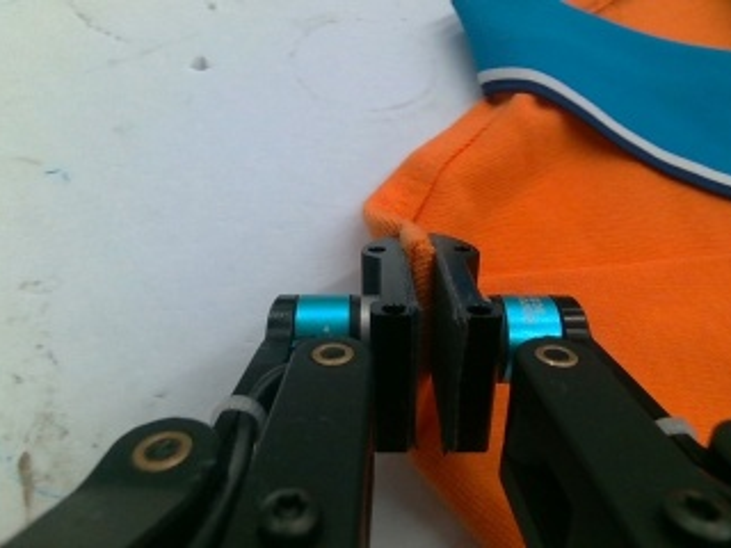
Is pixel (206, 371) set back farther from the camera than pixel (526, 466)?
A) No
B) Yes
B
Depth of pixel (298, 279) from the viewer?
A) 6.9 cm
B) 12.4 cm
B
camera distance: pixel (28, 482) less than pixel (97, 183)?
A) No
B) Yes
B
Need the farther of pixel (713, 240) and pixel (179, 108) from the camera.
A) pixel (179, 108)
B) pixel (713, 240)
A
